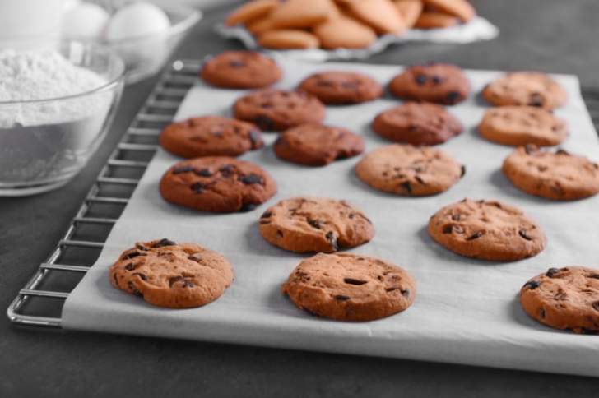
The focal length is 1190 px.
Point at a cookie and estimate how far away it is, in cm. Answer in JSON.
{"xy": [350, 288], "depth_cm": 59.3}
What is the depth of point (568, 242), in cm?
66.1
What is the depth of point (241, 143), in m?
0.757
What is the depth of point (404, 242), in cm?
65.9
